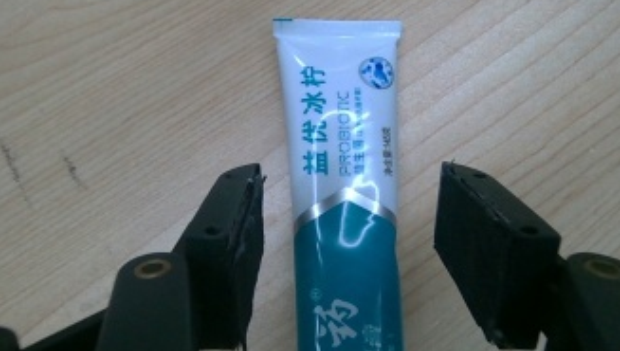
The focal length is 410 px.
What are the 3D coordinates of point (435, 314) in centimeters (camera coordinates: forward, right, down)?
(14.0, 4.2, 4.7)

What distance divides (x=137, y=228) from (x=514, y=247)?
13.0 centimetres

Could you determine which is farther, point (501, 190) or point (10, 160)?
point (10, 160)

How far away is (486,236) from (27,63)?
18.4cm

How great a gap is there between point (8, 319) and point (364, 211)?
0.140m

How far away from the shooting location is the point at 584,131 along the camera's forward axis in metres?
0.144

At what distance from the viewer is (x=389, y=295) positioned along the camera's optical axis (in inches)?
4.92

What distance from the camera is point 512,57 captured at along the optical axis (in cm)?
15.0

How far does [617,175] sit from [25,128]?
22.2cm

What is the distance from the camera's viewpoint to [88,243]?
15.5 centimetres

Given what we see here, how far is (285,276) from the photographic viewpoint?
5.77 inches

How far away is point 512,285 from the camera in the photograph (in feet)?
0.241

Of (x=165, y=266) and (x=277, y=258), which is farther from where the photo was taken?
(x=277, y=258)

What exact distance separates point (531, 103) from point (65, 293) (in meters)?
0.185

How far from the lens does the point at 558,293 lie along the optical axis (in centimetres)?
6.8

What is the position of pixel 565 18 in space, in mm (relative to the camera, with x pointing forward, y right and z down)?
(150, 94, -58)

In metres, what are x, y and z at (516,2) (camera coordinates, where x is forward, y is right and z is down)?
(0.152, 0.077, -0.064)

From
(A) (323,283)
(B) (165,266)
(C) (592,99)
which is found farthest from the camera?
(C) (592,99)

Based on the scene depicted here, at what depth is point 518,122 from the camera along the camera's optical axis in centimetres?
14.6

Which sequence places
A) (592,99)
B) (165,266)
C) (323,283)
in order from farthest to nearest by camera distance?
(592,99) > (323,283) > (165,266)

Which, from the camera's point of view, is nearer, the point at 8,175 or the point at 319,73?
the point at 319,73

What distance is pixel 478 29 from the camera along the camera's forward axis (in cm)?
15.2
